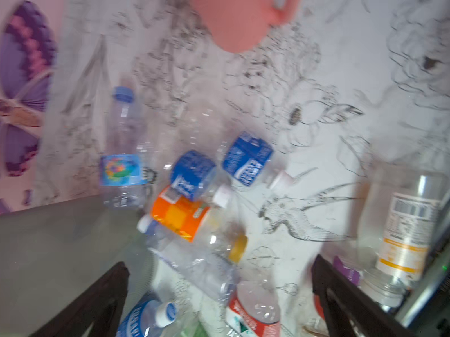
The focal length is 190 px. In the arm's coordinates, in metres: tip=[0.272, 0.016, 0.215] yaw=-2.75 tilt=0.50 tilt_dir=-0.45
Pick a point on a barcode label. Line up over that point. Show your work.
Barcode label: at (170, 194)
Where the gripper would land: (270, 187)
Gap right in the image: about -0.142 m
Gap up in the image: about -0.011 m
Image right, in the arm's axes = (cos(yaw), sin(yaw)) = (cos(-2.75), sin(-2.75)) = (-0.924, -0.382)
Image up, in the arm's axes = (-sin(yaw), cos(yaw)) = (0.382, -0.924)
Move = gap right * image right + gap up * image up = -0.142 * (-0.924, -0.382) + (-0.011) * (0.382, -0.924) = (0.127, 0.064) m
New position = tip + move = (0.272, 0.016) + (0.127, 0.064) = (0.399, 0.080) m
Distance to move = sqrt(0.127^2 + 0.064^2) = 0.142 m
Already lined up (within 0.02 m)? 0.142 >= 0.02, so no
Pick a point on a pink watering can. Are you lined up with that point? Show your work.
Pink watering can: at (238, 21)
Where the gripper would land: (270, 187)
Gap right in the image: about -0.034 m
Gap up in the image: about 0.195 m
Image right, in the arm's axes = (cos(yaw), sin(yaw)) = (cos(-2.75), sin(-2.75)) = (-0.924, -0.382)
Image up, in the arm's axes = (-sin(yaw), cos(yaw)) = (0.382, -0.924)
Move = gap right * image right + gap up * image up = -0.034 * (-0.924, -0.382) + 0.195 * (0.382, -0.924) = (0.106, -0.167) m
New position = tip + move = (0.272, 0.016) + (0.106, -0.167) = (0.378, -0.151) m
Distance to move = sqrt(0.106^2 + (-0.167)^2) = 0.198 m
Lined up (within 0.02 m)? 0.198 >= 0.02, so no
